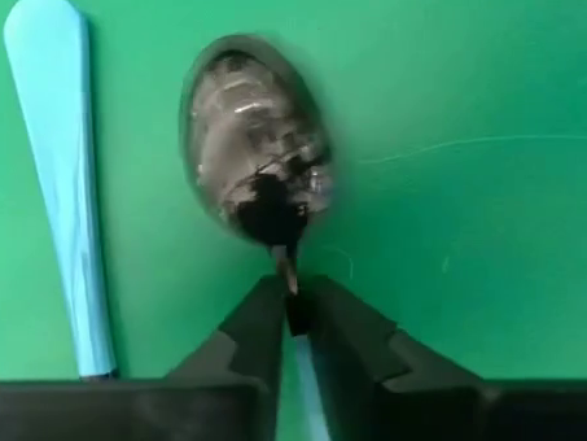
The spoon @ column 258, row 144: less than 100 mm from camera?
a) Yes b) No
a) Yes
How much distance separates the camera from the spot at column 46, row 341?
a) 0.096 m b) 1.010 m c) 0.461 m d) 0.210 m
a) 0.096 m
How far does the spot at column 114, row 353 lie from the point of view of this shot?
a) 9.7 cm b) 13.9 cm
a) 9.7 cm
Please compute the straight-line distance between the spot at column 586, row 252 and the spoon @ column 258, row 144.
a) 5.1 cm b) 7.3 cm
b) 7.3 cm
